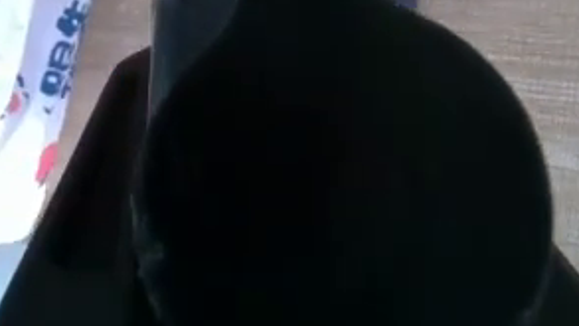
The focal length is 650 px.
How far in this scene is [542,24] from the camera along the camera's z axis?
26.4 centimetres

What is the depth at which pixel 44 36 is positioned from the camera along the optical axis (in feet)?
1.12

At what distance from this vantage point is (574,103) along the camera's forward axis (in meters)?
0.26

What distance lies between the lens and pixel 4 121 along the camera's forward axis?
0.34 meters

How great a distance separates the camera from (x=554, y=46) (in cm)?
26.3

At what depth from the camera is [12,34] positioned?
32.1cm

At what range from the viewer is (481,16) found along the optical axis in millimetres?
273

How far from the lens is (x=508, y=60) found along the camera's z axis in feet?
0.89
